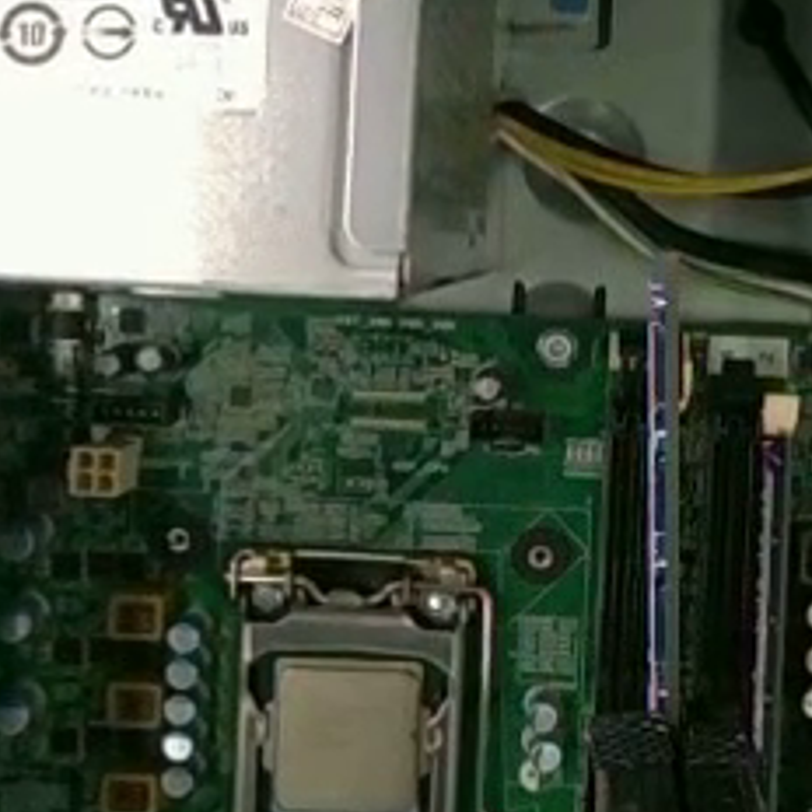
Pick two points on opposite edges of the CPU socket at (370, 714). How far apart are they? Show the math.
Actual size ~ 4.7 cm
Edges: (239, 714), (474, 714)
Size in pixels = 474 - 239 = 235 px
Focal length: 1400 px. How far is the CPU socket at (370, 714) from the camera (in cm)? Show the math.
Distance = focal length * actual size / size in pixels = 1400 * 4.7 / 235 = 28.0 cm
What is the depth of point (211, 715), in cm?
28.4
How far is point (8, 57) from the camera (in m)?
0.15
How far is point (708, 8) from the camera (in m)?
0.30
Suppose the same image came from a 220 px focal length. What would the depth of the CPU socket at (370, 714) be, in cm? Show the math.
Distance = focal length * actual size / size in pixels = 220 * 4.7 / 235 = 4.4 cm
